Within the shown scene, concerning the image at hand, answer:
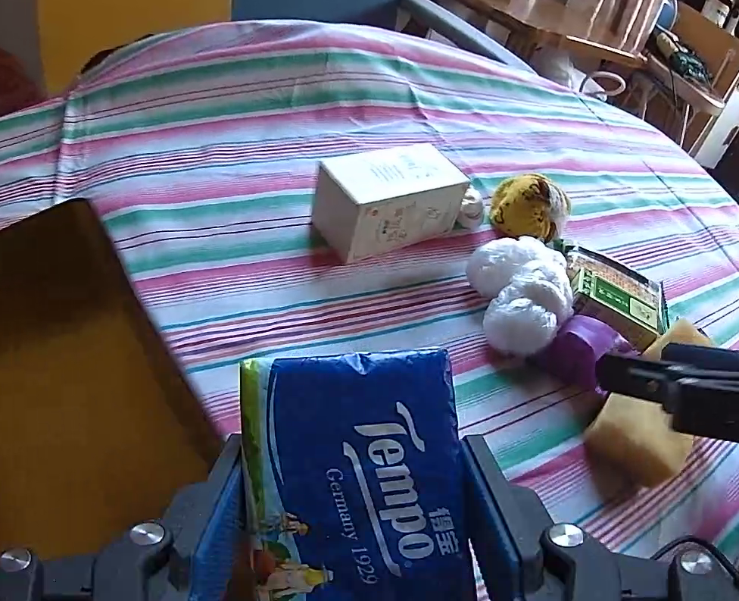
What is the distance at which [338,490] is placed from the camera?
0.10m

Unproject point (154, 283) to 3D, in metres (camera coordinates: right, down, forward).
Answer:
(-0.130, -0.011, 0.261)

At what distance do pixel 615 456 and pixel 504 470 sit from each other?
6.9cm

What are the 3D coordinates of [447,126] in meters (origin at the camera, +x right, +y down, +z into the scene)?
(0.081, -0.181, 0.458)

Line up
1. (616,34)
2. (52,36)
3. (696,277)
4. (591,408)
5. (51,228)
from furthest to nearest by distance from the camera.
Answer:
(616,34), (52,36), (696,277), (591,408), (51,228)

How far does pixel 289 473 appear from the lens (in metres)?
0.10

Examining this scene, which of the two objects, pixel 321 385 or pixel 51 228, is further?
pixel 51 228

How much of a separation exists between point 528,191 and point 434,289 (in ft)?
0.35

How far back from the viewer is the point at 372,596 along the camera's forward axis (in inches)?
3.44

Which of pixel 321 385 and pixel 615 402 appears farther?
pixel 615 402

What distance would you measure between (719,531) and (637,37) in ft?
5.58

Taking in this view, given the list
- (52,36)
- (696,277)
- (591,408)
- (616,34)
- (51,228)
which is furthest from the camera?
(616,34)

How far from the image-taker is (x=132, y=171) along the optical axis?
322 mm

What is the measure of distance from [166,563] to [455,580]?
6.1cm

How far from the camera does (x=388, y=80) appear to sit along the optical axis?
17.64 inches

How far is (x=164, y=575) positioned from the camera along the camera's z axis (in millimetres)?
64

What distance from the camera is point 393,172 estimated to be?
11.81 inches

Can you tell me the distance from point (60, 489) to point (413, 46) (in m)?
0.53

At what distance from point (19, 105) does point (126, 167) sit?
1.633 feet

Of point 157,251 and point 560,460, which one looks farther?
point 157,251

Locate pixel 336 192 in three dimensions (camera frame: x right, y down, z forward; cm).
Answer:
(-2.0, -6.7, 28.3)

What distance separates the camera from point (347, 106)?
427mm

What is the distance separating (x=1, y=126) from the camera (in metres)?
0.32
